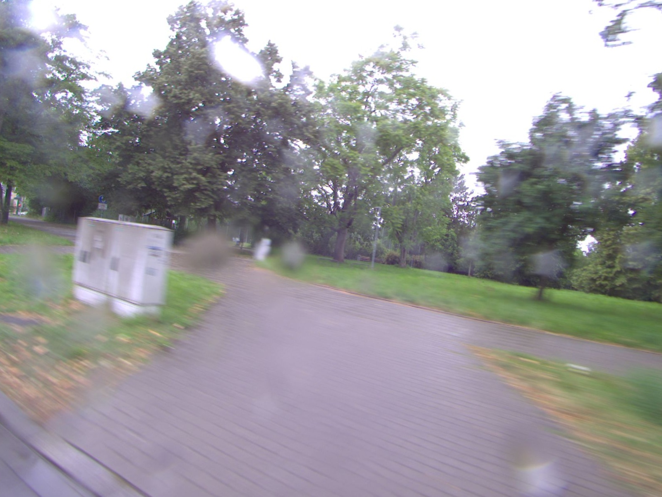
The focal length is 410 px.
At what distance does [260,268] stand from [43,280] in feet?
27.7

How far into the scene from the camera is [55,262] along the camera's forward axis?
1064 centimetres

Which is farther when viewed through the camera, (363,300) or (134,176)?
(134,176)

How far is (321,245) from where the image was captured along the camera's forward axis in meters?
50.6

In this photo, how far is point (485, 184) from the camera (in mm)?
15398

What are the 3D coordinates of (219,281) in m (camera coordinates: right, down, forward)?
(-2.87, 0.81, 10.56)

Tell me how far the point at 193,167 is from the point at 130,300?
16.5 meters

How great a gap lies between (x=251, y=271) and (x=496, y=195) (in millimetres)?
9459

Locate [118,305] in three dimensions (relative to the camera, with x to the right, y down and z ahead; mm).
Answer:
(-3186, 816, 6178)

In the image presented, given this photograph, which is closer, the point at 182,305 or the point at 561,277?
the point at 182,305

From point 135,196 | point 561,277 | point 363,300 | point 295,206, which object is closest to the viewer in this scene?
point 363,300

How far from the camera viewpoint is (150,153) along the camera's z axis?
2211cm

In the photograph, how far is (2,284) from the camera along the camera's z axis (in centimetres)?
740

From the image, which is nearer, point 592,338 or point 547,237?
point 592,338

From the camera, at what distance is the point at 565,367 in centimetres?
528

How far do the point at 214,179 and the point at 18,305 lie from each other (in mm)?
16277

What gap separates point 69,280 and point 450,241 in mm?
58673

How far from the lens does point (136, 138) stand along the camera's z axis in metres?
22.5

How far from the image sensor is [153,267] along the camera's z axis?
5.93 meters

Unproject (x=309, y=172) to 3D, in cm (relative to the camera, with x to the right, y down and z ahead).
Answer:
(-169, -581, 3293)

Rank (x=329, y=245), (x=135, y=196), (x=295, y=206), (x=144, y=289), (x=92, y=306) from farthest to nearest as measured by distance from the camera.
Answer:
(x=329, y=245) → (x=295, y=206) → (x=135, y=196) → (x=92, y=306) → (x=144, y=289)

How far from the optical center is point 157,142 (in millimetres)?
22289

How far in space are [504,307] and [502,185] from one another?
4835 millimetres
